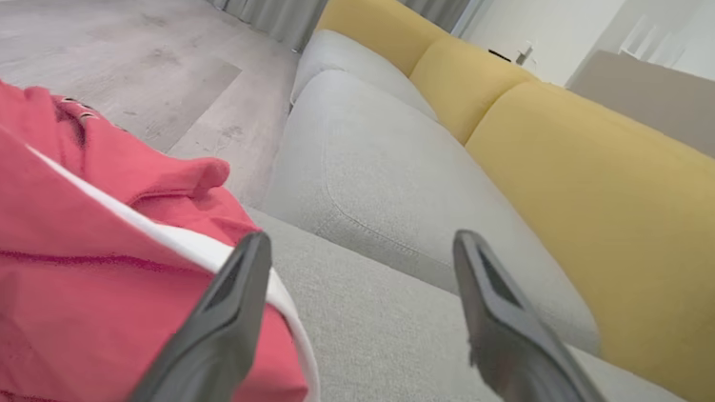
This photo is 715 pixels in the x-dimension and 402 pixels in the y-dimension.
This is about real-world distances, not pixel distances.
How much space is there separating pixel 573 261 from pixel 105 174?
3.188 feet

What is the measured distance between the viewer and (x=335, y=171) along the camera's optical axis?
73.8 centimetres

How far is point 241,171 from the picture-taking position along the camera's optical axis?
134.4cm

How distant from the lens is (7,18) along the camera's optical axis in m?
1.397

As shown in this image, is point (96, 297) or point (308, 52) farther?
point (308, 52)

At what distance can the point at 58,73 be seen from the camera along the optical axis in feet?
4.209

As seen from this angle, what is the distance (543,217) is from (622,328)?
0.380 meters

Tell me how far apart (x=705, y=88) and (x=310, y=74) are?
4.216ft

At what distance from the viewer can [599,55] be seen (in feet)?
5.889

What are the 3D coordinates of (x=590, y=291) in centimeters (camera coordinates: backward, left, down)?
(-89.8, -45.6, 17.8)

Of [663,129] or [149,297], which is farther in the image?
[663,129]

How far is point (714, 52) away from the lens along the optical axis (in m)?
1.632

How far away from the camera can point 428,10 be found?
351.3cm

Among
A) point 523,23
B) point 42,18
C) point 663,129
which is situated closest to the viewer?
point 663,129

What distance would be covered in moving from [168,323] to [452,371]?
10.15 inches

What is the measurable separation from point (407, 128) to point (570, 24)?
4.289ft

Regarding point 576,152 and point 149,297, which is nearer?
point 149,297

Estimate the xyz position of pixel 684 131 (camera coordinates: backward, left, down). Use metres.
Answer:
(-1.286, -0.917, -0.194)

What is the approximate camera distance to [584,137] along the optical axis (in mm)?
1158

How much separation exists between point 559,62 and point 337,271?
6.359ft

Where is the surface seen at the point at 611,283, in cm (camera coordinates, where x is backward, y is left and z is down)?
(-86.6, -48.0, 15.6)

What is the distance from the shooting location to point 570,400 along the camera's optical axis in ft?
0.213

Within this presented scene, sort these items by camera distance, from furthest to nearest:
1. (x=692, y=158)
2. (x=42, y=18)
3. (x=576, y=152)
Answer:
(x=42, y=18) > (x=576, y=152) > (x=692, y=158)
